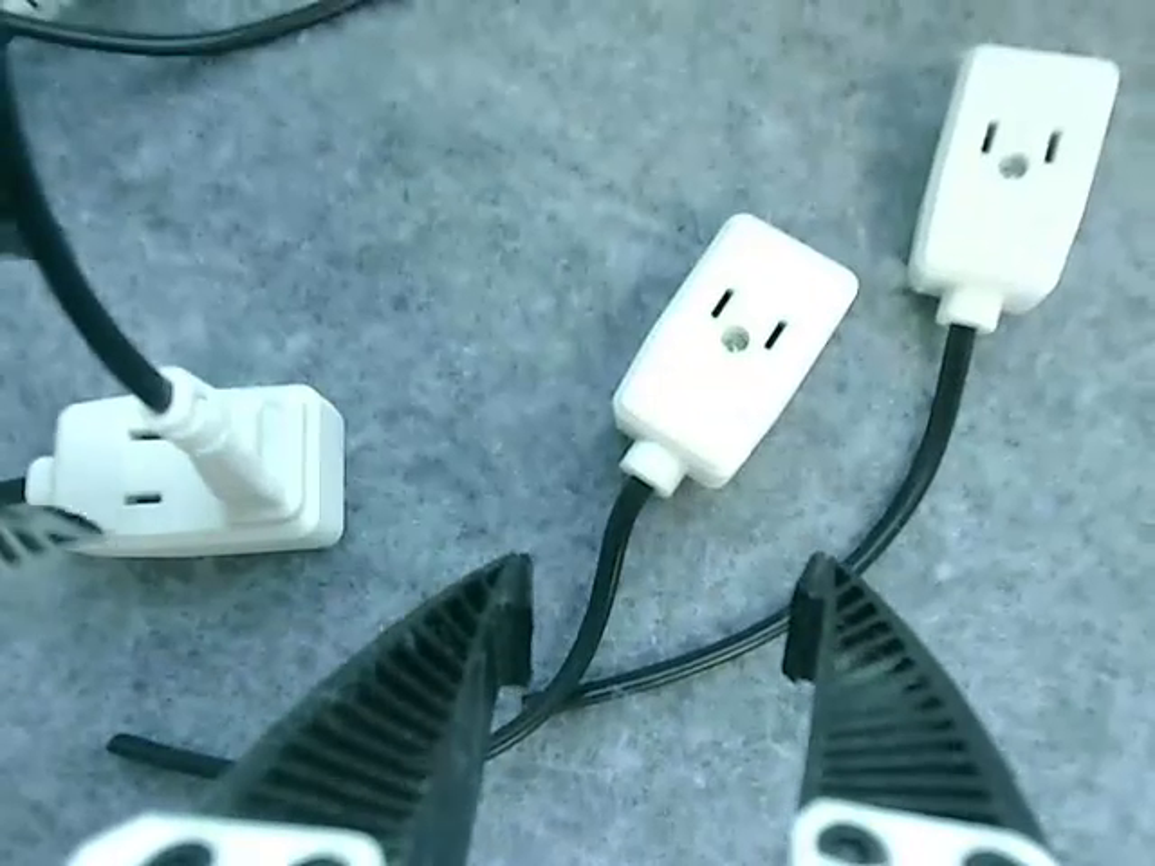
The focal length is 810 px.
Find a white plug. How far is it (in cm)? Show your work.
Location: (735, 343)
Opposite edges: (644, 480), (801, 244)
Size in the image = sqrt((801 - 644)**2 + (480 - 244)**2) = 283 px
True size ~ 5.7 cm
Distance = focal length * true size / size in the image = 810 * 5.7 / 283 = 16.3 cm
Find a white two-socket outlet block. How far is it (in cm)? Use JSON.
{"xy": [114, 473], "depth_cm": 15.2}
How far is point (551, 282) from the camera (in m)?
0.18
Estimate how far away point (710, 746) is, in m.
0.16
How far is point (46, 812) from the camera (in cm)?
15.4
